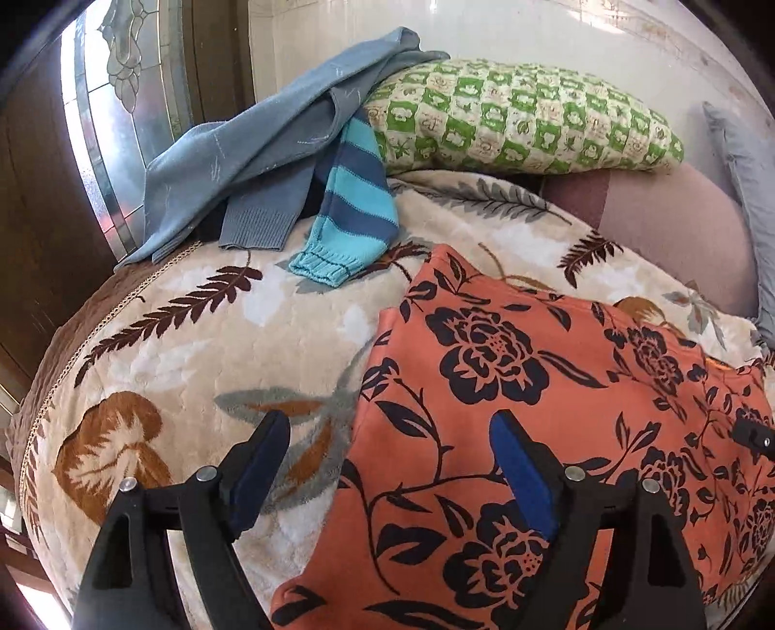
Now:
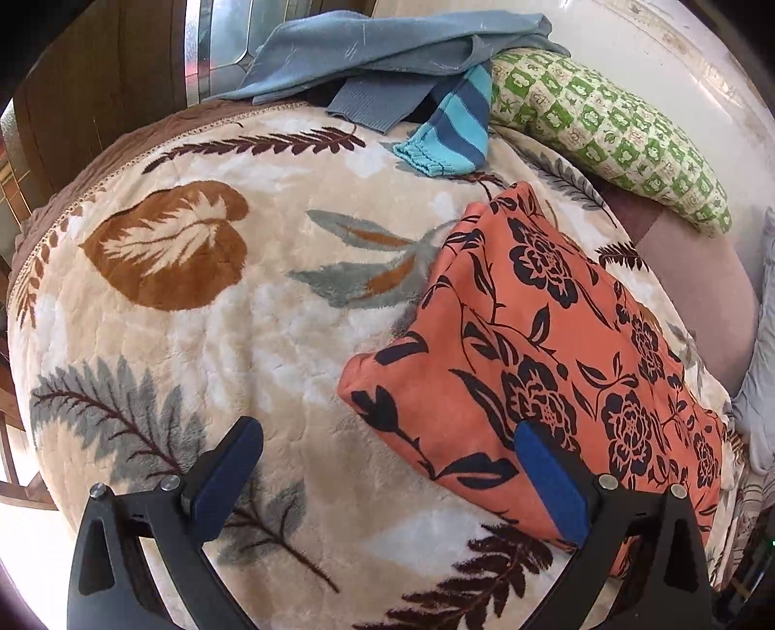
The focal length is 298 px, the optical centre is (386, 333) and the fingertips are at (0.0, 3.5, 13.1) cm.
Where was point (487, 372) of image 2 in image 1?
[420, 579]
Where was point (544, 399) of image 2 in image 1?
[521, 548]
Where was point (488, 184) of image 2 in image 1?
[405, 262]
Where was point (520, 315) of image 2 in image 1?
[473, 451]
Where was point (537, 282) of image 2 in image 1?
[486, 393]
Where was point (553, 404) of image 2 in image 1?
[537, 545]
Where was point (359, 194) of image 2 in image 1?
[261, 352]
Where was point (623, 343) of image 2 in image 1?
[625, 393]
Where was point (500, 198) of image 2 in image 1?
[412, 290]
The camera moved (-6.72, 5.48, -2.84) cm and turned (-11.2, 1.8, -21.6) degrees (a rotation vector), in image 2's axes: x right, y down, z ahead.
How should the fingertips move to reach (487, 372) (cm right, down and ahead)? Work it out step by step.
In image 1: (420, 579)
Lens distortion: too large to triangulate
Estimated depth ~ 13.1 cm
Right of the camera ~ 4.7 cm
Down from the camera ~ 1.8 cm
From the fingertips = (right, down, depth) - fingertips = (4.7, 1.8, 13.1) - (0.0, 3.5, 13.1) = (4.7, -1.7, 0.0) cm
Is that point where the fingertips would close? maybe
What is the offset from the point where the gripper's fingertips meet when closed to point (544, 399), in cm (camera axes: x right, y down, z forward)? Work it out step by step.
In image 1: (521, 548)
Lens distortion: too large to triangulate
Estimated depth ~ 14.8 cm
Right of the camera ~ 8.9 cm
Down from the camera ~ 3.7 cm
From the fingertips = (right, down, depth) - fingertips = (8.9, 3.7, 14.8) - (0.0, 3.5, 13.1) = (8.9, 0.2, 1.7) cm
Is that point where the fingertips would close? no
